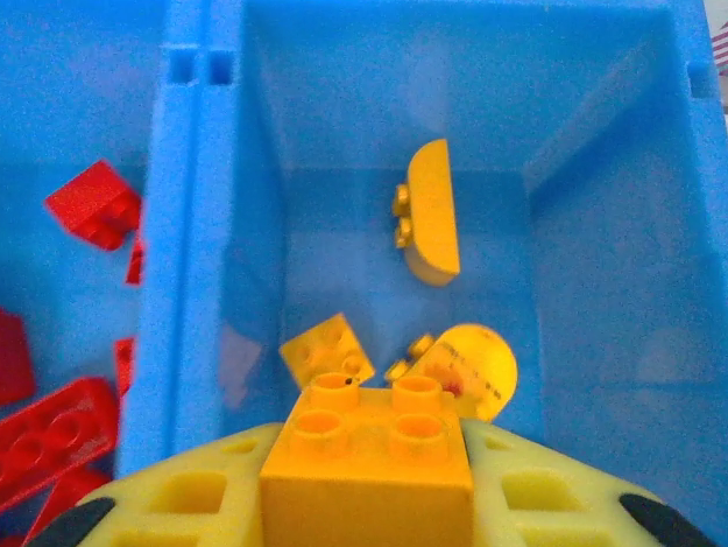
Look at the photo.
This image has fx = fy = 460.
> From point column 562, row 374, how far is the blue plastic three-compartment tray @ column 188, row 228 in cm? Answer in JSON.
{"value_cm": 16.9}
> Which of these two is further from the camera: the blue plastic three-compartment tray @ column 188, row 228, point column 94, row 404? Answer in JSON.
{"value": "point column 94, row 404"}
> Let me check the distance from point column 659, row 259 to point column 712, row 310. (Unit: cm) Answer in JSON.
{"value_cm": 2.5}
